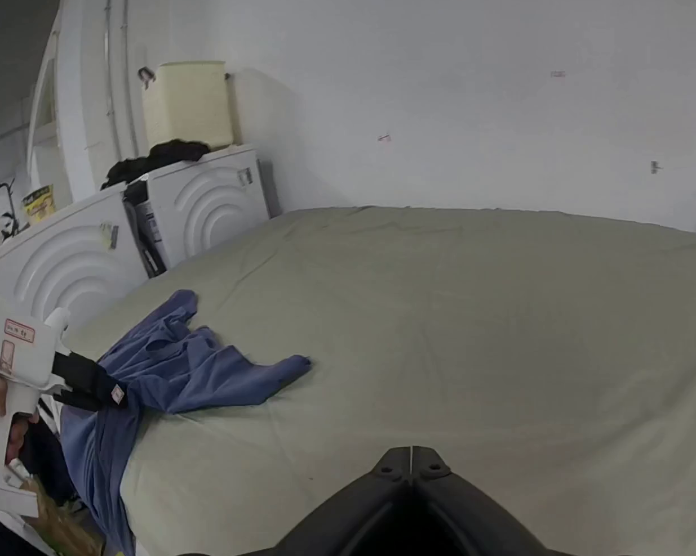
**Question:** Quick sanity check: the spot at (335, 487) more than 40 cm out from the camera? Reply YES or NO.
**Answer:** NO

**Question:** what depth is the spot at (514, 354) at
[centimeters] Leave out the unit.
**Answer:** 32.6

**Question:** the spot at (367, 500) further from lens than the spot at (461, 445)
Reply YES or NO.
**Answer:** NO

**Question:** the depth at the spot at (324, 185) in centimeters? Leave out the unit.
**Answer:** 142.8

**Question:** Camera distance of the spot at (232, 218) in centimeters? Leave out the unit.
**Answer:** 133.0

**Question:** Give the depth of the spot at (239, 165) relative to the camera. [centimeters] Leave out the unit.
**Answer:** 133.0

